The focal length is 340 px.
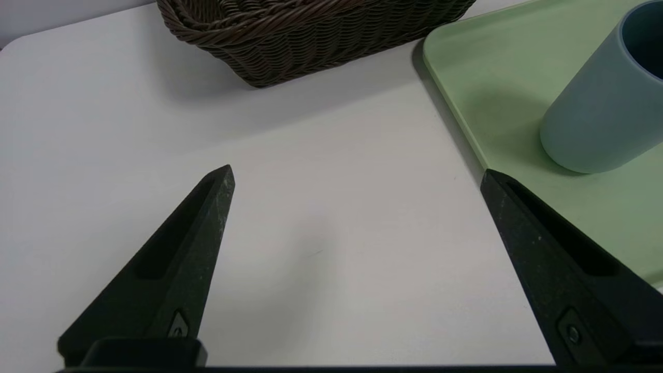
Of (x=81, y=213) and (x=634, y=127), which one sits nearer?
(x=634, y=127)

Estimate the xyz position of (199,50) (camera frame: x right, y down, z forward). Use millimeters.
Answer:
(-139, -146, 350)

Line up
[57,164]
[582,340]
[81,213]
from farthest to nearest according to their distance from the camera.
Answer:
[57,164], [81,213], [582,340]

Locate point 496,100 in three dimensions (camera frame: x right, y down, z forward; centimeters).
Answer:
(14.8, -7.9, 29.7)

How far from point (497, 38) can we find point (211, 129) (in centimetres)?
29.1

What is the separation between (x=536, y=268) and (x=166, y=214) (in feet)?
0.882

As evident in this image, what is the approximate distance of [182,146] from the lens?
303 millimetres

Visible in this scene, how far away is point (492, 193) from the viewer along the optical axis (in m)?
0.116

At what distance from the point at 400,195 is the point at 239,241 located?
13.4 centimetres

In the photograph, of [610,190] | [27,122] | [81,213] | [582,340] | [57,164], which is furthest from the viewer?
[27,122]

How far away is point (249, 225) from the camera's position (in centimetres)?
26.8

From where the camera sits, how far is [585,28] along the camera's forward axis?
0.324 meters

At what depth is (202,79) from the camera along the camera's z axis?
1.096 feet

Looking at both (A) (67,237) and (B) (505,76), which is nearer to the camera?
(A) (67,237)

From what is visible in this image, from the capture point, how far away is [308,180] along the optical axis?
0.919ft

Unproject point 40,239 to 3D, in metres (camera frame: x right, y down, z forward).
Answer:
(-0.242, 0.042, 0.275)

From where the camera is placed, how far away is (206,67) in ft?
1.114

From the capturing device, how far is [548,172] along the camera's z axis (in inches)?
10.49

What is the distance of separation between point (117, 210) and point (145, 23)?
22.6 centimetres

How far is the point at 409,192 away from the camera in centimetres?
27.0

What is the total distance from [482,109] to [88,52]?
1.353 feet

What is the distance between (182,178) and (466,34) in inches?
11.98

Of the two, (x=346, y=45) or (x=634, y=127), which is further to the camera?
(x=346, y=45)
